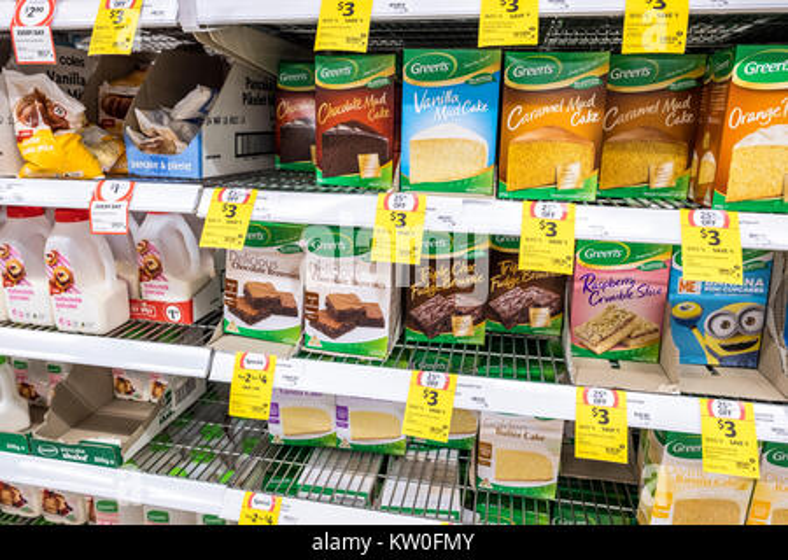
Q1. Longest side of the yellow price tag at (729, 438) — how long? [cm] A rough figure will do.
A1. 10 cm.

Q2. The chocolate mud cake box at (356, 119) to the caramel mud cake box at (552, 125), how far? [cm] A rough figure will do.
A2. 27 cm.

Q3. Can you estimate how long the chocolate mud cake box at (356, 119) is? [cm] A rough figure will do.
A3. 19 cm.

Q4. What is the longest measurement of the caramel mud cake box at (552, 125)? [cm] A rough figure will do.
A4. 20 cm.

